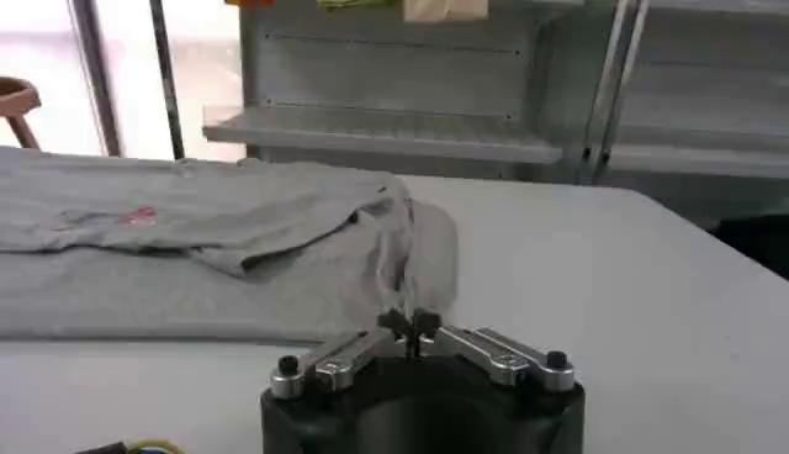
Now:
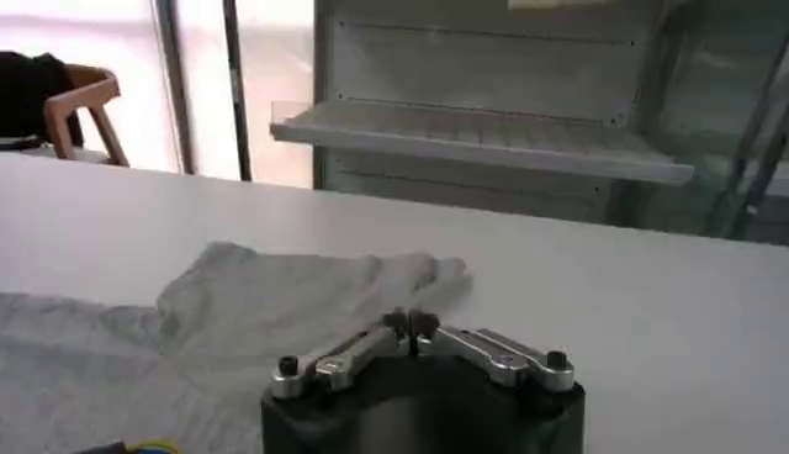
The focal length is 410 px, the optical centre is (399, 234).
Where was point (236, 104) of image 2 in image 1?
[169, 110]
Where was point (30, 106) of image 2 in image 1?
out of view
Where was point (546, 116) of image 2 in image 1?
[453, 115]
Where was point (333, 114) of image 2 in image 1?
[263, 116]
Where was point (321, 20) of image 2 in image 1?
[247, 34]
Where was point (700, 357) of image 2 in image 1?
[483, 235]
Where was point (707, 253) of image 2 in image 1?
[519, 191]
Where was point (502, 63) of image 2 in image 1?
[412, 70]
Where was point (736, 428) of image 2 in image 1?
[484, 258]
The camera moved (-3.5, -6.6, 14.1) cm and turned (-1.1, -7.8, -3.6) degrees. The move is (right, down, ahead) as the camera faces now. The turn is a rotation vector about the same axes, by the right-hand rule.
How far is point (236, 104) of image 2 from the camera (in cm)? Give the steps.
Same point in image 1: (169, 110)
Lens distortion: small
Without the rotation = (169, 110) rotated by (1.1, 7.8, 3.6) degrees = (244, 98)
Shift in x = 244 - 236 = 8 px, too small to triangulate
Estimated depth: about 82.0 cm
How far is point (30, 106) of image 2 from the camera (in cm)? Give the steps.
Same point in image 1: out of view, so can't triangulate
Estimated depth: about 142.6 cm
